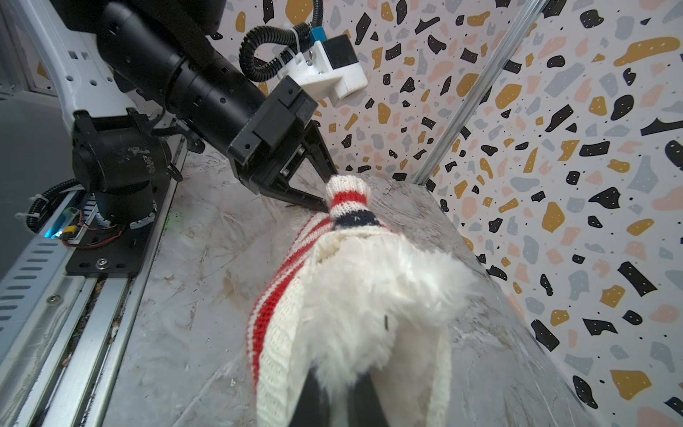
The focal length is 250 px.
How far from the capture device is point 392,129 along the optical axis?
76.6 cm

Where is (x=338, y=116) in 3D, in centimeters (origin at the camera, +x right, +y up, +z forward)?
(-1.0, 25.4, 69.6)

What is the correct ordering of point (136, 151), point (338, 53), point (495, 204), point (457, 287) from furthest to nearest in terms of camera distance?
point (495, 204), point (136, 151), point (338, 53), point (457, 287)

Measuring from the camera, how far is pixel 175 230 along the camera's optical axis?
0.39m

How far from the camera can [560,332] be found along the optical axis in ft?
1.75

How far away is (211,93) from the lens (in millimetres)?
169

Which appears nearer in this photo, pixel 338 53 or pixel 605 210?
pixel 338 53

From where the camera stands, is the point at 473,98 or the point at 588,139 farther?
the point at 473,98

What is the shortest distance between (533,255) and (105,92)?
2.668 ft

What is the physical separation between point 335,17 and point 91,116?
49.6cm

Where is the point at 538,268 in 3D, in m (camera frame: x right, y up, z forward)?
(0.453, -0.118, 0.579)

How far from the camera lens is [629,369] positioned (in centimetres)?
44.6

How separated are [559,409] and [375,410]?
0.59 m

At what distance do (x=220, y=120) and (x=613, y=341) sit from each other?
2.330 feet

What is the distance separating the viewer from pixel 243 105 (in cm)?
17.5

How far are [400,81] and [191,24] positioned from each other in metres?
0.63

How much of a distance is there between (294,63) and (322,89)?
29 mm

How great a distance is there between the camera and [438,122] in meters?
0.79

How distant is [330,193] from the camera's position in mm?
144

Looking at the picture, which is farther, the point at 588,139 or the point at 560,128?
the point at 560,128

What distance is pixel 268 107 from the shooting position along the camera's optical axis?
16.3 cm

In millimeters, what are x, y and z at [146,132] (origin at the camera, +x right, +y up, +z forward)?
(-235, 91, 293)

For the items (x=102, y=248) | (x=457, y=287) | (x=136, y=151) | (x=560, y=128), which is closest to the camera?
(x=457, y=287)
